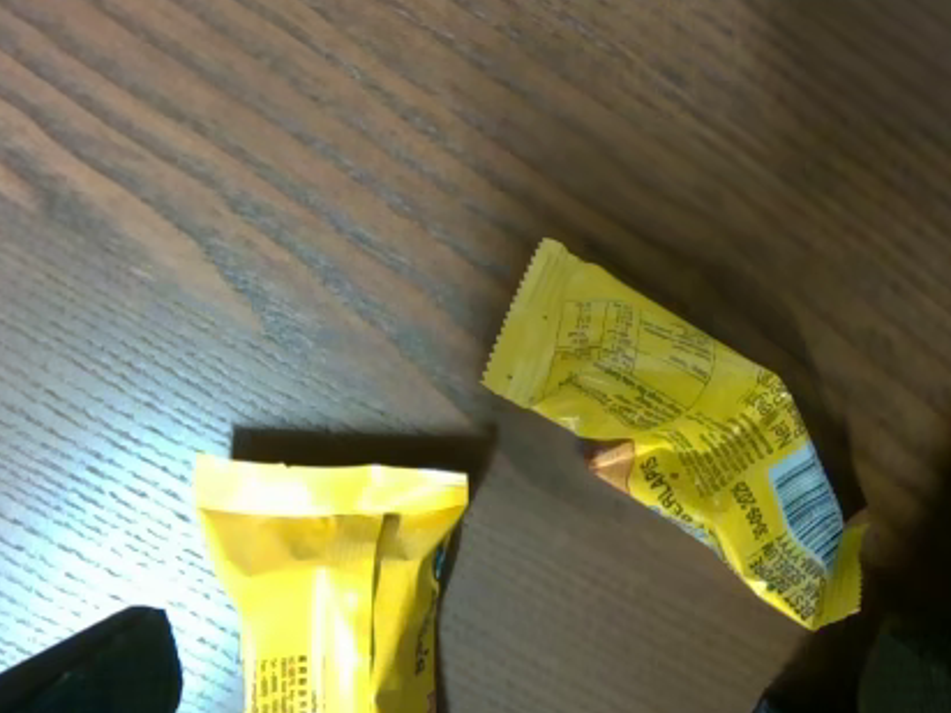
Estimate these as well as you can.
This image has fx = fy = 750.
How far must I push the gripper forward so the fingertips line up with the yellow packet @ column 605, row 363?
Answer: 77 mm
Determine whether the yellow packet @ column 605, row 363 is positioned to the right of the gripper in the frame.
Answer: yes
